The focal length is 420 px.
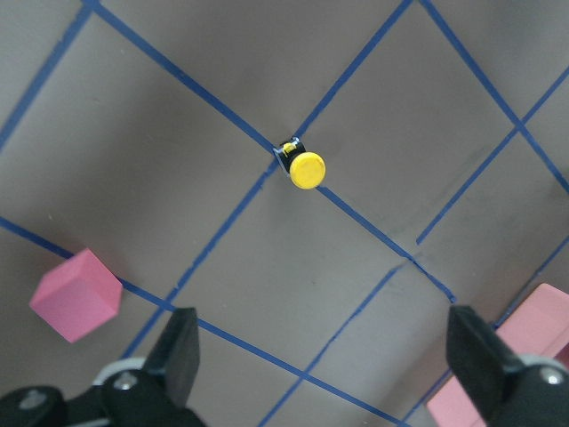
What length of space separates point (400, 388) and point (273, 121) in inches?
19.71

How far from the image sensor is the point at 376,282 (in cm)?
60.3

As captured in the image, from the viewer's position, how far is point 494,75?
1.737 ft

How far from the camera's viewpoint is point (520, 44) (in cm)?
52.3

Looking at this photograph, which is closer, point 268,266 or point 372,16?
point 372,16

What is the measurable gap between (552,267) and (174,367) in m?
0.742

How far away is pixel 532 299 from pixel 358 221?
1.207 feet

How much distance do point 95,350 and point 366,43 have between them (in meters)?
0.497

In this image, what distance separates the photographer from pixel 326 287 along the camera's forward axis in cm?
58.3

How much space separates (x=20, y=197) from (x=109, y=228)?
9.2 centimetres

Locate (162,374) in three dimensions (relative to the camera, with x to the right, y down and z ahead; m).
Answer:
(-0.034, 0.043, 0.109)

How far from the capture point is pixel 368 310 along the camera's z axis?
0.619m

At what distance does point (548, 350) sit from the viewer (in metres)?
0.627

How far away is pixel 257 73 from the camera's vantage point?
0.452 metres

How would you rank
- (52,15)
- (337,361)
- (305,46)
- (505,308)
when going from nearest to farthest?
(52,15) < (305,46) < (337,361) < (505,308)

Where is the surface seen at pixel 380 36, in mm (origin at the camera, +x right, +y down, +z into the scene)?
(100, -199, 472)

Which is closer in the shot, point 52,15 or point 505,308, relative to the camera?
point 52,15

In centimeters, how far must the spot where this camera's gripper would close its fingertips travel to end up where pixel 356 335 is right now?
50.1

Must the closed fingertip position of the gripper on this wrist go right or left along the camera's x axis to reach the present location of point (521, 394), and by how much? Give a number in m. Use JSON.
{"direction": "right", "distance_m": 0.039}

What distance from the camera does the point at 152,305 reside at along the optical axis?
0.521m

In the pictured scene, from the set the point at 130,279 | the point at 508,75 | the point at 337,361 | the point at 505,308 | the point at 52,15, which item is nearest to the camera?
the point at 52,15

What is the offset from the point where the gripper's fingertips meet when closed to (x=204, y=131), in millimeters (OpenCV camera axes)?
(-108, -128, 300)

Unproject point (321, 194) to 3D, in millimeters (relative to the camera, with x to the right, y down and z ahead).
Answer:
(38, -22, 527)

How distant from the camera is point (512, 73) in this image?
53.5 centimetres

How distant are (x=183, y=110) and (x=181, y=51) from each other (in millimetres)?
60

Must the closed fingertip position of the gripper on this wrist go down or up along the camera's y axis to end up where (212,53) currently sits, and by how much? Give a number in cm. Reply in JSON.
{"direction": "up", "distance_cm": 20.3}

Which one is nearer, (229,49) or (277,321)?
(229,49)
